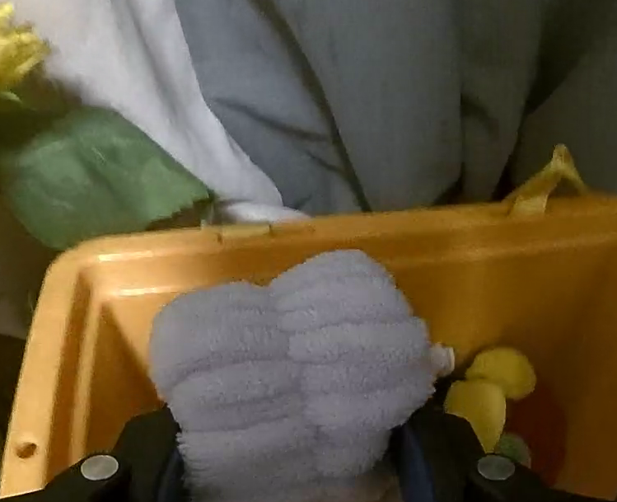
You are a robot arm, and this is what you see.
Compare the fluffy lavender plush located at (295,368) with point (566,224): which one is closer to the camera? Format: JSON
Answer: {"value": "fluffy lavender plush located at (295,368)"}
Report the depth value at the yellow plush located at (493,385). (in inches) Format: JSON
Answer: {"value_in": 8.3}
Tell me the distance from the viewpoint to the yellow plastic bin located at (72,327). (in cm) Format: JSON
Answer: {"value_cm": 16.1}
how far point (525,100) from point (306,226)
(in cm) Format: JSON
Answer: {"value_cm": 16.4}
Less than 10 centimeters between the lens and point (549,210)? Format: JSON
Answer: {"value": false}
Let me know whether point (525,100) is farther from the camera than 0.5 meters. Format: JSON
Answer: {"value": false}
